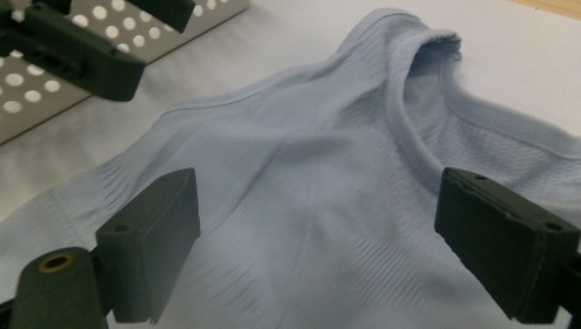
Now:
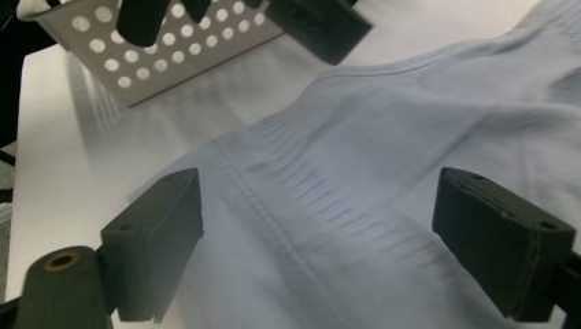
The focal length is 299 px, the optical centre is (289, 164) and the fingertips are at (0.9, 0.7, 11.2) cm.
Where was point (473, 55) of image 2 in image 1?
[290, 83]
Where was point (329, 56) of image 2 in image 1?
[118, 98]
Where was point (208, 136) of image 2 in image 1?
[58, 180]
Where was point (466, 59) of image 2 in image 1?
[285, 87]
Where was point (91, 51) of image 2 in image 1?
out of view
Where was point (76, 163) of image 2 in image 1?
out of view
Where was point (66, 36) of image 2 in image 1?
out of view
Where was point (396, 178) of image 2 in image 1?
[216, 210]
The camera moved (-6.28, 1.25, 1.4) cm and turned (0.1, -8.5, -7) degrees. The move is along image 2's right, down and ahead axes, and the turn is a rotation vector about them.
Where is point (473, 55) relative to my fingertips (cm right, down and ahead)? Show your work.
Same point in image 1: (290, 83)
Lens distortion: small
Corrected for the turn = (290, 83) rotated by (-0.1, 8.5, 7) degrees = (345, 86)
Disparity in x = 345 − 473 = -128 px
Pixels from centre = 345 − 289 = 56 px
Depth = (focal length × move right − pixels from centre × move ahead) ÷ disparity = (299 × (-6.28) − 56 × 1.4) ÷ (-128) = (-1877.72 − 78.4) ÷ (-128) = -1956.12 ÷ (-128) = 15.3 cm
Right of the camera = (x − centre x) × depth ÷ focal length = (473 − 289) × 15.3 ÷ 299 = 9.4 cm
Down from the camera = (y − centre y) × depth ÷ focal length = (55 − 164) × 15.3 ÷ 299 = -5.6 cm
Offset = (right, down, depth) − fingertips = (9.4, -5.6, 15.3) − (0.9, 0.7, 11.2) = (8.5, -6.3, 4.1) cm
Between the fingers? no
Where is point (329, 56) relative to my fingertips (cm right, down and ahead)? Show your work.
Same point in image 1: (118, 98)
Lens distortion: small
Corrected for the turn = (118, 98) rotated by (-0.1, 8.5, 7) degrees = (181, 87)
Disparity in x = 181 − 329 = -148 px
Pixels from centre = 181 − 289 = -108 px
Depth = (focal length × move right − pixels from centre × move ahead) ÷ disparity = (299 × (-6.28) − (-108) × 1.4) ÷ (-148) = (-1877.72 − (-151.2)) ÷ (-148) = -1726.52 ÷ (-148) = 11.7 cm
Right of the camera = (x − centre x) × depth ÷ focal length = (329 − 289) × 11.7 ÷ 299 = 1.6 cm
Down from the camera = (y − centre y) × depth ÷ focal length = (56 − 164) × 11.7 ÷ 299 = -4.2 cm
Offset = (right, down, depth) − fingertips = (1.6, -4.2, 11.7) − (0.9, 0.7, 11.2) = (0.7, -4.9, 0.5) cm
Between the fingers? no
